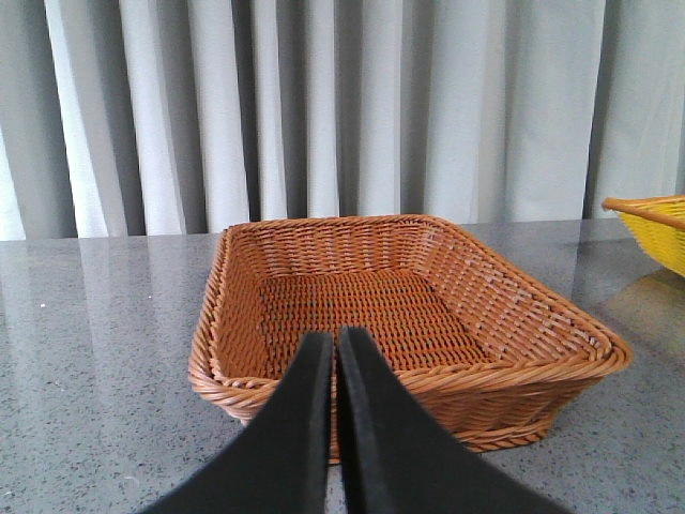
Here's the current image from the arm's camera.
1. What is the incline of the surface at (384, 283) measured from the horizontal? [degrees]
2
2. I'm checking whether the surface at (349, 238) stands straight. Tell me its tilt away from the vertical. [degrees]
20
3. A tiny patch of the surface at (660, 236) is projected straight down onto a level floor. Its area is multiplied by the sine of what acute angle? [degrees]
25
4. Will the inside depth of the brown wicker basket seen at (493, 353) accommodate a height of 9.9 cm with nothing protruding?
No.
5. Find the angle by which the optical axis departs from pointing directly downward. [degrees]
72
